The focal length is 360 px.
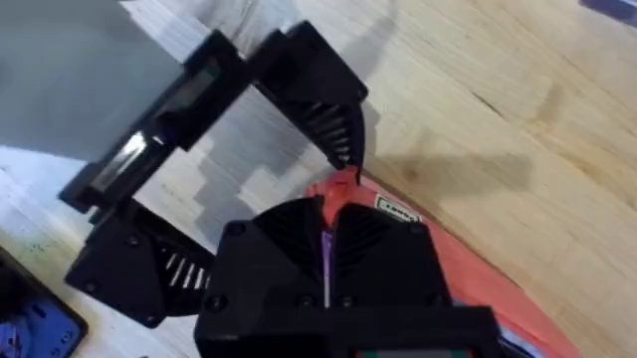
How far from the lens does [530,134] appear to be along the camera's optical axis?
30.1 cm

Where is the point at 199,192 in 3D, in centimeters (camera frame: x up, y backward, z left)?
(-1.7, -33.1, 11.2)

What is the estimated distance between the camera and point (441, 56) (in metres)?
0.308

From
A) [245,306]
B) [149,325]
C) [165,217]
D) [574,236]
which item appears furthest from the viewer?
[165,217]

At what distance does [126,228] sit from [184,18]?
0.740 ft

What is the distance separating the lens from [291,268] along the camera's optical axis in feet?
0.486

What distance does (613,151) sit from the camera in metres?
0.295

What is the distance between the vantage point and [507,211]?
0.995 ft

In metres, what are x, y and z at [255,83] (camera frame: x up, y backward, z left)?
(0.046, -0.183, 0.034)

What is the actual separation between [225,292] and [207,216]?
0.205m

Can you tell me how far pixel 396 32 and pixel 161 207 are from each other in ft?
0.858

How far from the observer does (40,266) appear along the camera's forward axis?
34.8 centimetres

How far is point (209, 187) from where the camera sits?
33.0 centimetres

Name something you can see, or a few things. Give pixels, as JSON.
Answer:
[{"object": "bag", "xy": [478, 297]}]

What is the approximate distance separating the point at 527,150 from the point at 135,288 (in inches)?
11.81

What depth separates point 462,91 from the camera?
0.307 metres

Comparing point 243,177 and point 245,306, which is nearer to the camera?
point 245,306

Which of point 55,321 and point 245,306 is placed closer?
point 245,306
